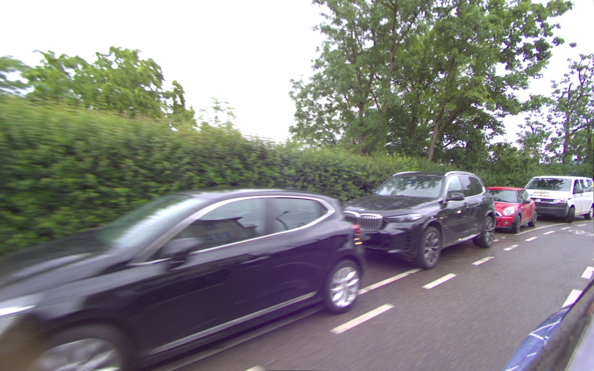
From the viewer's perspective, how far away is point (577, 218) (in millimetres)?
14283

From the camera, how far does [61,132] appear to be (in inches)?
203

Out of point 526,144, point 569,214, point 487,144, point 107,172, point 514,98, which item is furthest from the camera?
point 526,144

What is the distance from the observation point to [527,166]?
63.5ft

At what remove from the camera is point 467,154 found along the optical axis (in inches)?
650

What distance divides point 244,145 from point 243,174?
767 millimetres

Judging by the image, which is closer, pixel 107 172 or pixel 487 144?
pixel 107 172

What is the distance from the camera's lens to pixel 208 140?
22.5 ft

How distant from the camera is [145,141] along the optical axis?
6.08 metres

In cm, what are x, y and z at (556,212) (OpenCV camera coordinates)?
(1100, 124, 1282)

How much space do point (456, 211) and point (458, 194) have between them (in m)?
0.32

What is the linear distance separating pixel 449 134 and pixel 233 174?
14.6m

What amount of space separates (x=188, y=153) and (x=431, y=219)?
195 inches

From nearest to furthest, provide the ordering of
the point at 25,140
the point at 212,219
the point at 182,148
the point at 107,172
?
1. the point at 212,219
2. the point at 25,140
3. the point at 107,172
4. the point at 182,148

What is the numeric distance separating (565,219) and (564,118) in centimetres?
1656

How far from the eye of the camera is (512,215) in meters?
9.49

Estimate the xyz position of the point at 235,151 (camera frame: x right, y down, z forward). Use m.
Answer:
(-1.36, -0.70, 7.28)

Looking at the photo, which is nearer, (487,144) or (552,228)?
(552,228)

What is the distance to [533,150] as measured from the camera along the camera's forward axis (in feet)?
69.8

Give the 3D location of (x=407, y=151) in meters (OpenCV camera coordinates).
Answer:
(6.11, -1.53, 16.33)

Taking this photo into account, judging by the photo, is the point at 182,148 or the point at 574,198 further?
the point at 574,198

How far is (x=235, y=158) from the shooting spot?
723cm

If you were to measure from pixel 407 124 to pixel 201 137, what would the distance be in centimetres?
1373
